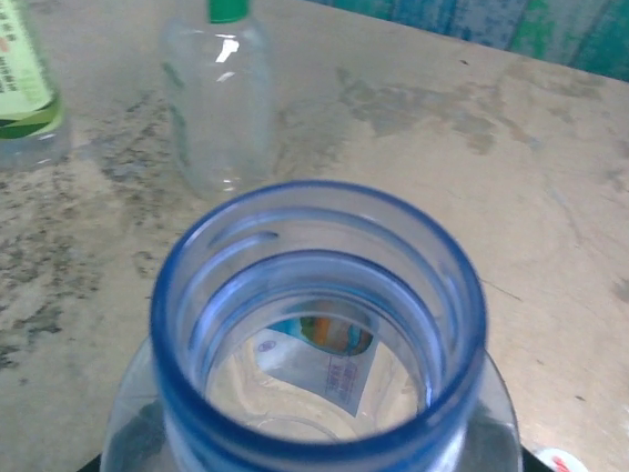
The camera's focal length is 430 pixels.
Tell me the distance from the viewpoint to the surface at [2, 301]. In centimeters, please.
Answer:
23.4 cm
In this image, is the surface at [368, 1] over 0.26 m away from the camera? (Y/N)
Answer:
Y
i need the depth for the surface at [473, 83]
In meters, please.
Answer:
0.456 m
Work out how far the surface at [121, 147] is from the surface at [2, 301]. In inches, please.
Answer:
5.6 in
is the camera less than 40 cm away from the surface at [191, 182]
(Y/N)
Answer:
Y
